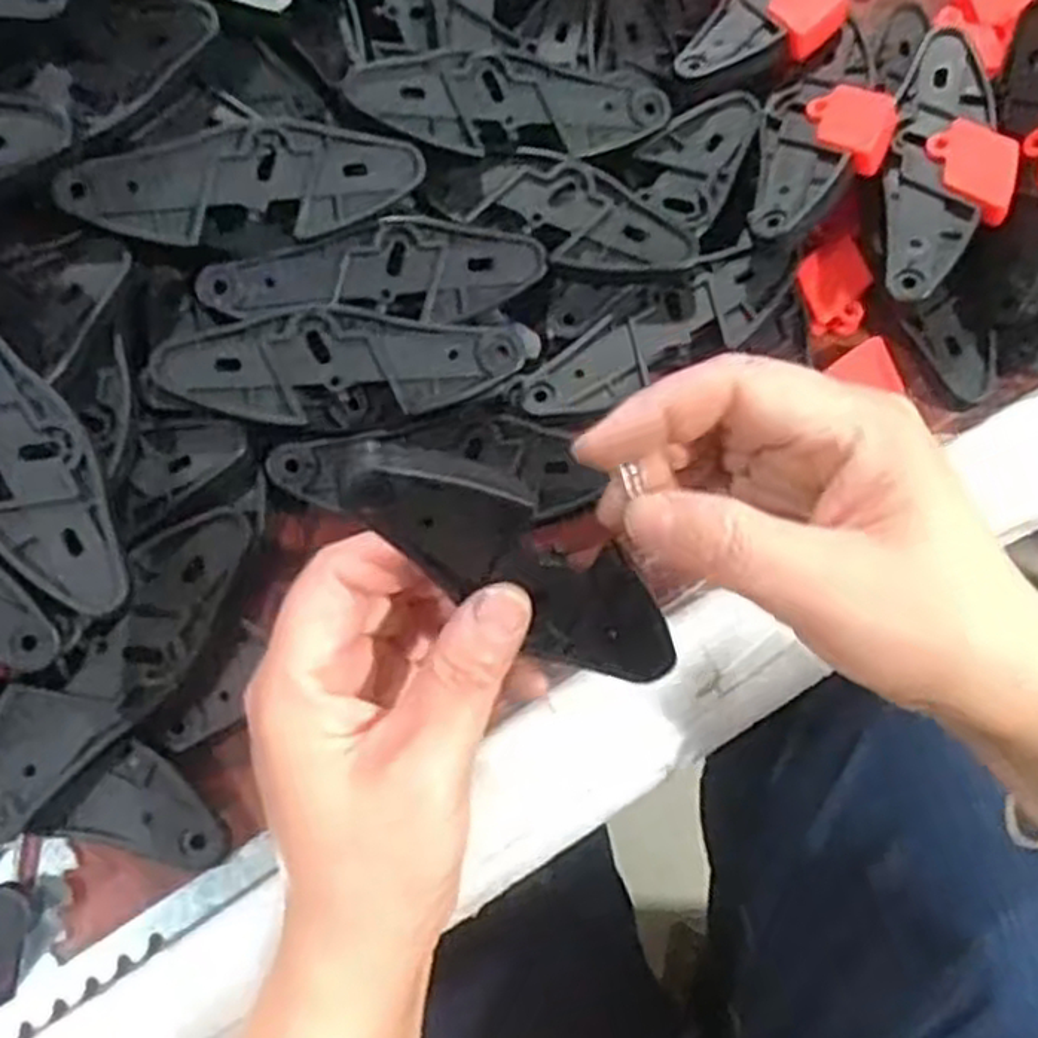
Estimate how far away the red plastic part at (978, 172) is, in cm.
38.7
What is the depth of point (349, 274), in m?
0.369
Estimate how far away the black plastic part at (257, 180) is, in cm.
36.1
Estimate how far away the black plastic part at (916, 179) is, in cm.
39.3
